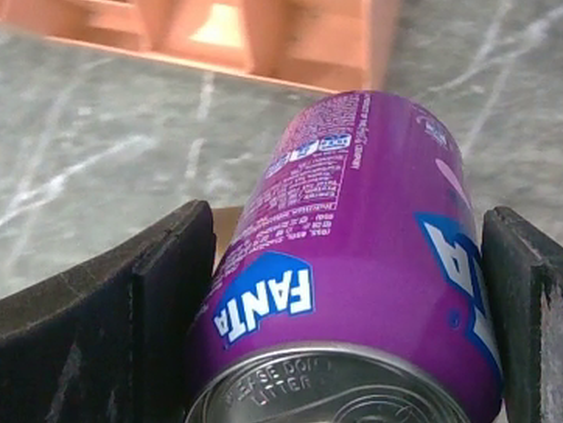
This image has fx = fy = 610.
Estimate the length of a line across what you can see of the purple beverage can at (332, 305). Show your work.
True size ~ 5.5 cm
Opposite edges: (202, 305), (486, 305)
Apparent size = 486 - 202 = 284 px
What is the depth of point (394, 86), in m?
0.432
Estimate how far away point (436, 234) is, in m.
0.130
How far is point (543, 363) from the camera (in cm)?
9.8
